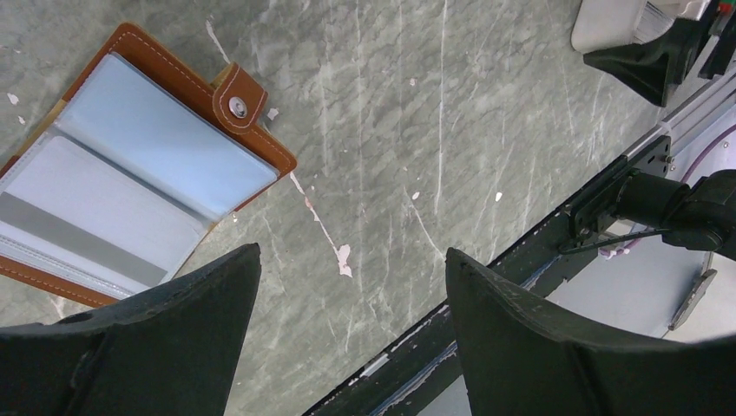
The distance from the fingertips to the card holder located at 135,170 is five inches.
